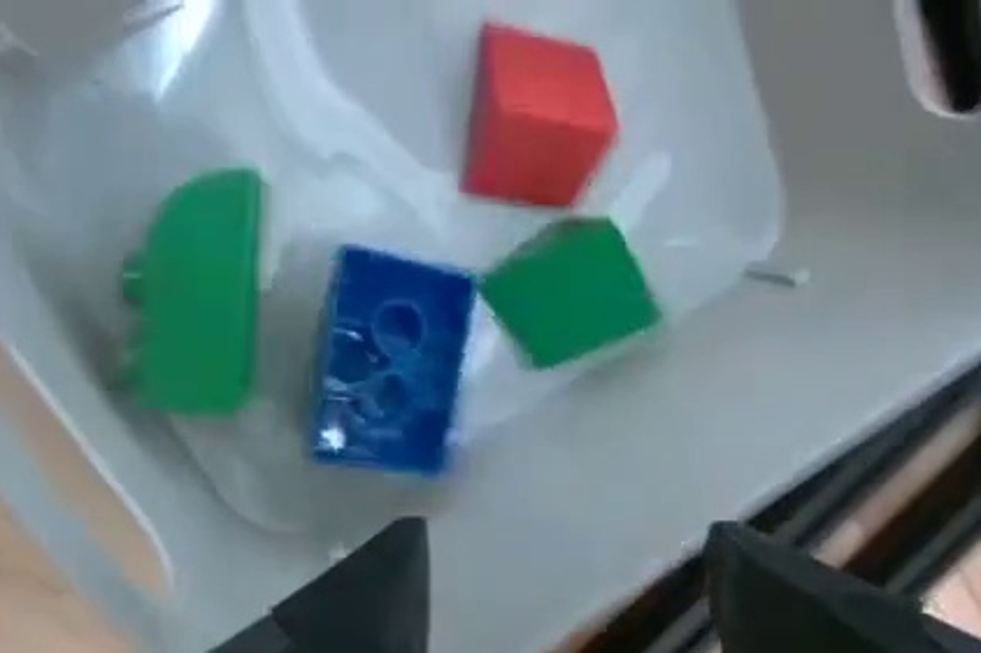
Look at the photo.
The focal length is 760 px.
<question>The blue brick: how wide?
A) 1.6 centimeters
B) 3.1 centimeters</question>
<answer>B</answer>
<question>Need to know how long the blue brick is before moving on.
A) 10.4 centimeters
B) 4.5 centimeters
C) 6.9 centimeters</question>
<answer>B</answer>
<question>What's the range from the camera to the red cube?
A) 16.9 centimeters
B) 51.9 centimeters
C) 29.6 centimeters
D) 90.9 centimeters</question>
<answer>A</answer>
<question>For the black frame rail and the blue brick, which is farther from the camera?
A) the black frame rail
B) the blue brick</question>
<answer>A</answer>
